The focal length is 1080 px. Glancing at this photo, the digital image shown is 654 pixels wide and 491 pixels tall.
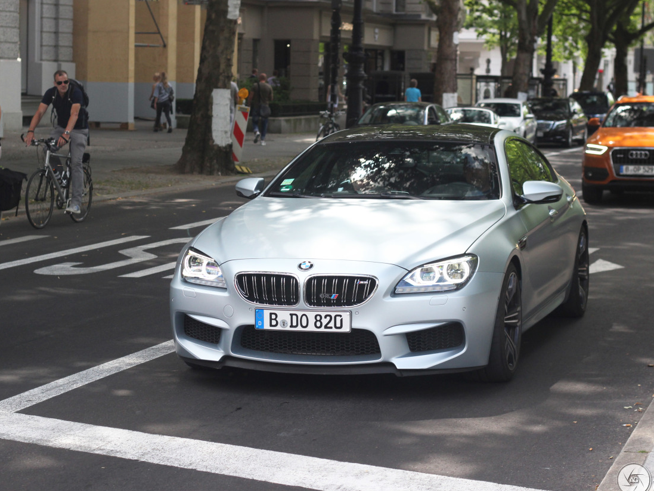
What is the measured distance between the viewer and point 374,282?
5.80 meters

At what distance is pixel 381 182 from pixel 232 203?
382 inches

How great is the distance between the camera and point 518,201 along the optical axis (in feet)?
23.0

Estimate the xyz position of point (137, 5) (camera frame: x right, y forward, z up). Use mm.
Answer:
(-6406, 36616, 8118)

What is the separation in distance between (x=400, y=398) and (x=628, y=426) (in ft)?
4.10

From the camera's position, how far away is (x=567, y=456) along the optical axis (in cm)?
511

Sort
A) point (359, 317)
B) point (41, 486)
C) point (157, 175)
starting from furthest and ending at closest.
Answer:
point (157, 175) > point (359, 317) > point (41, 486)

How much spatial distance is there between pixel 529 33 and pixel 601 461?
1531 inches

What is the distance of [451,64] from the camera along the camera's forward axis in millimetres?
34243

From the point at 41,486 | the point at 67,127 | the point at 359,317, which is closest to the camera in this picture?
the point at 41,486

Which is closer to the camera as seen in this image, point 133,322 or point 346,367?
point 346,367

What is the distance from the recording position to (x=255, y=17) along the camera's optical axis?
152ft

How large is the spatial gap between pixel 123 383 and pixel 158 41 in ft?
101

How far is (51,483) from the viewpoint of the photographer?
4.65m

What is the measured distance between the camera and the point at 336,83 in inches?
1193

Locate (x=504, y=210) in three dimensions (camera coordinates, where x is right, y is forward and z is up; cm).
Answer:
(111, 675, 22)

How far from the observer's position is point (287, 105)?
3569 cm

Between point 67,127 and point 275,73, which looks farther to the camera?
point 275,73

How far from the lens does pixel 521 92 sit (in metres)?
42.0

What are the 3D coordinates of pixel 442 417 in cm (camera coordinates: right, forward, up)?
(61, 573, -91)

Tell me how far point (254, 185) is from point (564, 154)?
2387 cm

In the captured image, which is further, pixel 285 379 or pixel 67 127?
pixel 67 127

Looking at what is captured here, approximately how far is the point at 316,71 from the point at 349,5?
3.51 m
